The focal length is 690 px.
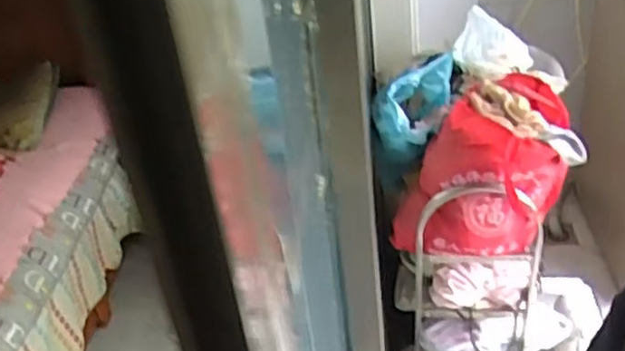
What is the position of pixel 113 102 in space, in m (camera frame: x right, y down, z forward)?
(-0.069, -0.026, 0.240)

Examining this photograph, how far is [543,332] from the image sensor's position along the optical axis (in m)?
1.486

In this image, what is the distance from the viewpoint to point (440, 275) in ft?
4.593

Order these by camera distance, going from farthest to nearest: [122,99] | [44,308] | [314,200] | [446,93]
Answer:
[44,308] → [446,93] → [314,200] → [122,99]

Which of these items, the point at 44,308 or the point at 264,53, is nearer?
the point at 264,53

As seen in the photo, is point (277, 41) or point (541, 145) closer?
point (277, 41)

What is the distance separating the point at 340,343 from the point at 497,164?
452 mm

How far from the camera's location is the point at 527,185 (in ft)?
4.132

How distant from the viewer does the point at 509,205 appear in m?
1.252

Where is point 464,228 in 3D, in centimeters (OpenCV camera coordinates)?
(28.1, 9.7, 127.4)

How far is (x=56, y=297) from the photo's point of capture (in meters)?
1.682

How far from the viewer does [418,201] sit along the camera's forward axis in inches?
53.64

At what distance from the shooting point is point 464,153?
49.24 inches

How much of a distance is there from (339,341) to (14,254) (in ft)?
3.300

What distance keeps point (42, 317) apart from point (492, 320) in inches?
40.46

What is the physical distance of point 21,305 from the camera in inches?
60.88

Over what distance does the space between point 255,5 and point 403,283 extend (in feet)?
3.219

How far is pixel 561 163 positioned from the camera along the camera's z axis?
49.63 inches

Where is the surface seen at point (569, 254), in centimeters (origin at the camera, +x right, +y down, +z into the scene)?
(75.7, 23.2, 203.1)

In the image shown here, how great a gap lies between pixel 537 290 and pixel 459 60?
51.0cm

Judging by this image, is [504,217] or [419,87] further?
[419,87]

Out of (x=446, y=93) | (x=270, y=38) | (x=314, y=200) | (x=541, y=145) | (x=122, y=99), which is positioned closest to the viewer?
(x=122, y=99)

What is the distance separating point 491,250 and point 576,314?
390mm
